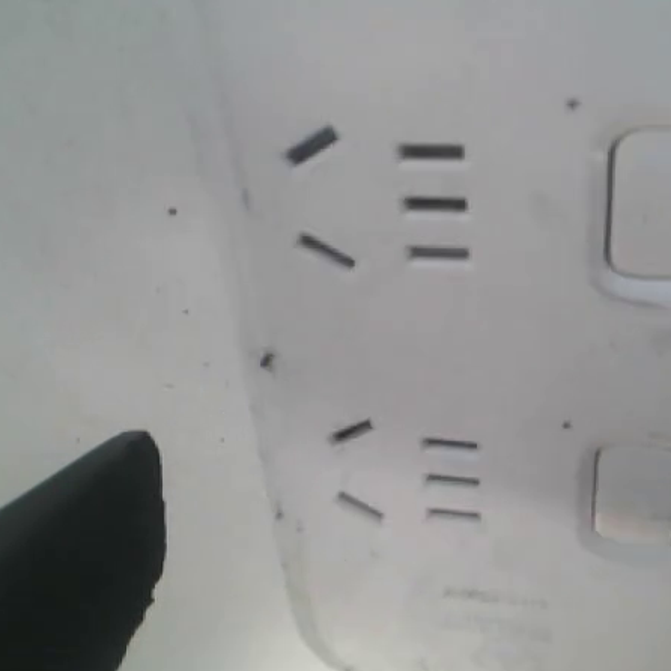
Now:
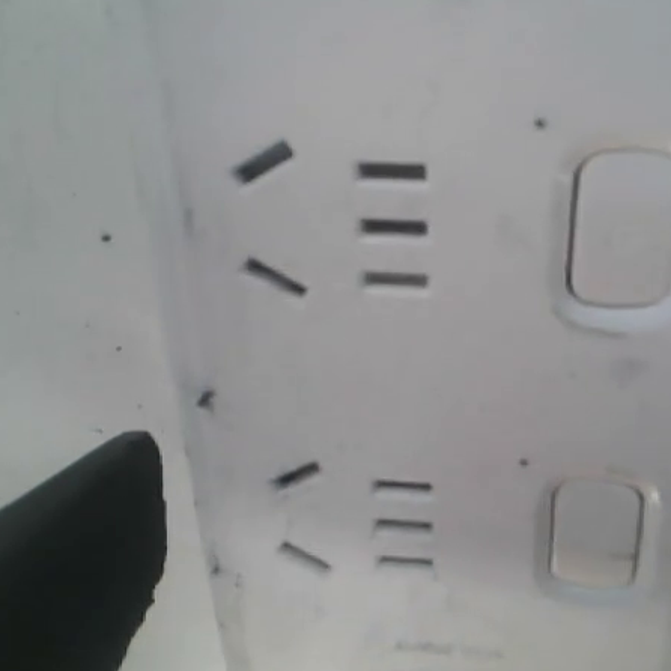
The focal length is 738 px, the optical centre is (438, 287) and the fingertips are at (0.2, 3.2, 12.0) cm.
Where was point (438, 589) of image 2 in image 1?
[485, 540]
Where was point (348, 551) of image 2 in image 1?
[399, 502]
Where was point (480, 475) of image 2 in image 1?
[524, 435]
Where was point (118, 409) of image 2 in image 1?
[187, 368]
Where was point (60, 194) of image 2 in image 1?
[130, 170]
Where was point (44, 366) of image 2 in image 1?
[120, 326]
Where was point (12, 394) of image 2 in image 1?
[94, 351]
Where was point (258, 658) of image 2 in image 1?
[317, 595]
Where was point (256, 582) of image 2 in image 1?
[315, 528]
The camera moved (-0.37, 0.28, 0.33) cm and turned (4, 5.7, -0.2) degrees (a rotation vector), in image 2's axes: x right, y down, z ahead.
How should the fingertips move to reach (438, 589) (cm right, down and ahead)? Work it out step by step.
Same point in image 1: (485, 540)
Lens distortion: small
Without the rotation = (485, 540) rotated by (-4, -5.7, 0.2) degrees = (411, 599)
Disparity in x = 411 - 438 = -27 px
Pixels from centre = 411 - 438 = -27 px
Depth = (focal length * move right - pixels from centre * move ahead) / disparity = (738 * (-0.37) - (-27) * 0.33) / (-27) = (-273.06 - (-8.91)) / (-27) = -264.15 / (-27) = 9.8 cm
Right of the camera = (x - centre x) * depth / focal length = (438 - 438) * 9.8 / 738 = 0.0 cm
Down from the camera = (y - centre y) * depth / focal length = (589 - 287) * 9.8 / 738 = 4.0 cm
From the fingertips = (right, down, depth) - fingertips = (0.0, 4.0, 9.8) - (0.2, 3.2, 12.0) = (-0.2, 0.8, -2.2) cm
Between the fingers? yes
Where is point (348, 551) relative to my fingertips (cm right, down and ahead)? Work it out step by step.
Same point in image 1: (399, 502)
Lens distortion: small
Without the rotation = (399, 502) rotated by (-4, -5.7, 0.2) degrees = (322, 562)
Disparity in x = 322 - 348 = -26 px
Pixels from centre = 322 - 438 = -116 px
Depth = (focal length * move right - pixels from centre * move ahead) / disparity = (738 * (-0.37) - (-116) * 0.33) / (-26) = (-273.06 - (-38.28)) / (-26) = -234.78 / (-26) = 9.0 cm
Right of the camera = (x - centre x) * depth / focal length = (348 - 438) * 9.0 / 738 = -1.1 cm
Down from the camera = (y - centre y) * depth / focal length = (551 - 287) * 9.0 / 738 = 3.2 cm
From the fingertips = (right, down, depth) - fingertips = (-1.1, 3.2, 9.0) - (0.2, 3.2, 12.0) = (-1.3, 0.0, -3.0) cm
Between the fingers? maybe
